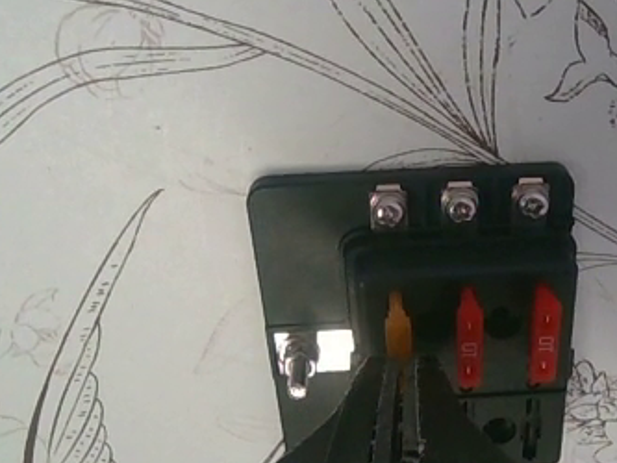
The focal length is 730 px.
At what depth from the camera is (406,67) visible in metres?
0.149

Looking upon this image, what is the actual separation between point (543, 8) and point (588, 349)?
0.085 metres

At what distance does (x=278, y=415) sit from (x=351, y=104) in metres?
0.085

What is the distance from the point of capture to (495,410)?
0.541 feet

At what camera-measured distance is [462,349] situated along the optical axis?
0.152m

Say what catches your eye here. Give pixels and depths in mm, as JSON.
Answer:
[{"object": "fuse box", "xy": [421, 232], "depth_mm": 157}]

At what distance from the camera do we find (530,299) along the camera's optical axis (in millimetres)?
152

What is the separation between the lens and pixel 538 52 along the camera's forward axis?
145 millimetres

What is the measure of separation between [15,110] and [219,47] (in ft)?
0.146

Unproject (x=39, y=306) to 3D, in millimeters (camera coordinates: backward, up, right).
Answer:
(-181, -18, -63)

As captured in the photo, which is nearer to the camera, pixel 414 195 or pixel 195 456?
pixel 414 195

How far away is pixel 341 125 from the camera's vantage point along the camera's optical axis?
155mm

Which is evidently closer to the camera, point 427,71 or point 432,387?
point 432,387

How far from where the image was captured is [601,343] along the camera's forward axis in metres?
0.174

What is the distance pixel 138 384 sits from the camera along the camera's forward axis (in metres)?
0.189

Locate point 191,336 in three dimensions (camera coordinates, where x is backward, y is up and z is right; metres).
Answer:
(-0.181, -0.026, -0.028)

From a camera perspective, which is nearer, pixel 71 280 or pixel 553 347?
pixel 553 347

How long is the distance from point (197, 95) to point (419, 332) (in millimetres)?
68
